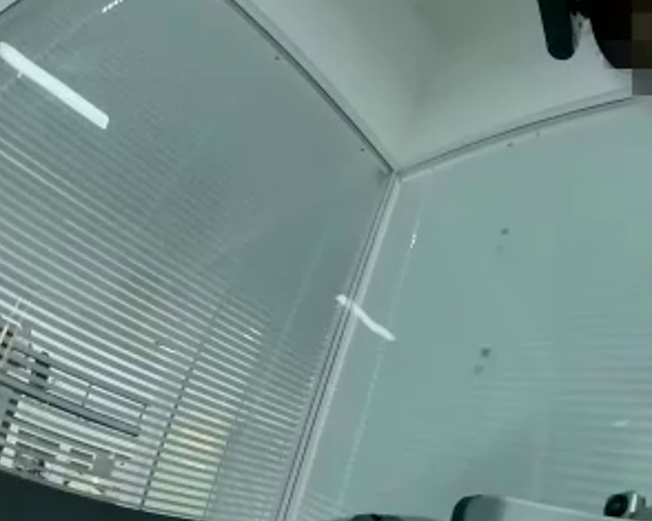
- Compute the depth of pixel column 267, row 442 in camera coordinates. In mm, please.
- Approx. 799 millimeters.
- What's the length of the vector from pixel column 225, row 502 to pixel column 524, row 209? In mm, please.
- Approx. 1101 millimeters.
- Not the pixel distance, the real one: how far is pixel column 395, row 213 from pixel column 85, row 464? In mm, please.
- Approx. 1189 millimeters.
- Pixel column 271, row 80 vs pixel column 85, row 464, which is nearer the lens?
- Pixel column 85, row 464.
